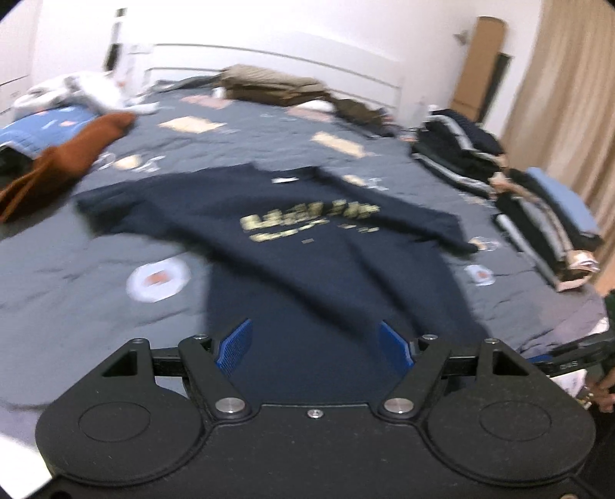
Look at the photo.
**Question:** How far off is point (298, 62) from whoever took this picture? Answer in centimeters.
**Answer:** Point (298, 62) sits about 153.5 cm away.

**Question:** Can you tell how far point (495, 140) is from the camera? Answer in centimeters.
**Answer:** Looks like 95.8 cm.

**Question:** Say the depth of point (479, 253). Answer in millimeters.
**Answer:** Maybe 581 mm.

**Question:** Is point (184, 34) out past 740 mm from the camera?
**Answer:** Yes.

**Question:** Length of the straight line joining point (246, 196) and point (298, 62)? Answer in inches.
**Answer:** Close to 61.0 in.

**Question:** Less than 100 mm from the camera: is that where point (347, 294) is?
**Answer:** No.

